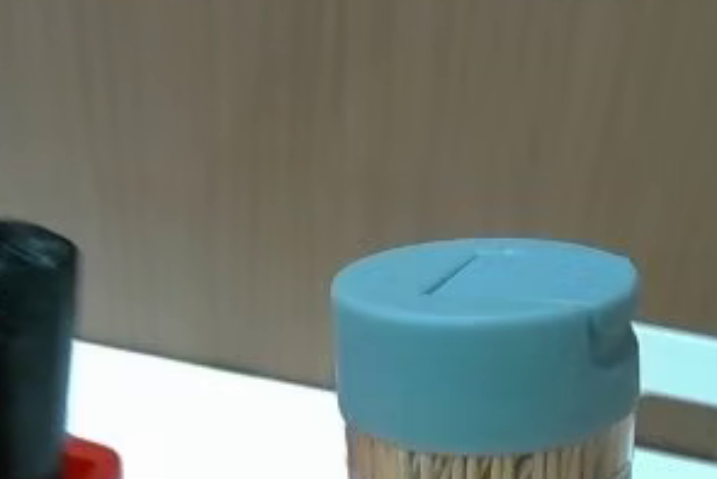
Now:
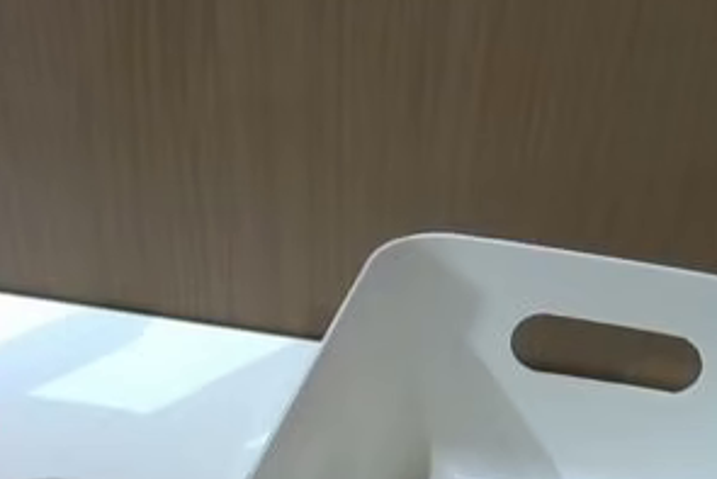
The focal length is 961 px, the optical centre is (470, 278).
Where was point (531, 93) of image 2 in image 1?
[638, 178]
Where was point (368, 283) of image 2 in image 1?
hidden
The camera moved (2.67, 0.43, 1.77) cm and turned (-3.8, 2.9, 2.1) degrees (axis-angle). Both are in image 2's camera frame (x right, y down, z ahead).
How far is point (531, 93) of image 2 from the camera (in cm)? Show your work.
Same point in image 1: (638, 178)
Lens distortion: small
With the camera's turn undone = (638, 178) rotated by (3.8, -2.9, -2.1) degrees = (585, 109)
Parallax in x = 585 - 531 = 54 px
Pixels from centre = 585 - 470 = 115 px
Depth = (focal length * move right - pixels from centre * move ahead) / parallax = (961 * 2.67 - 115 * 1.77) / 54 = (2565.87 - 203.55) / 54 = 2362.32 / 54 = 43.7 cm
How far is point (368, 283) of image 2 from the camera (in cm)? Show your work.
Same point in image 1: hidden, so can't triangulate
Depth ~ 36.1 cm
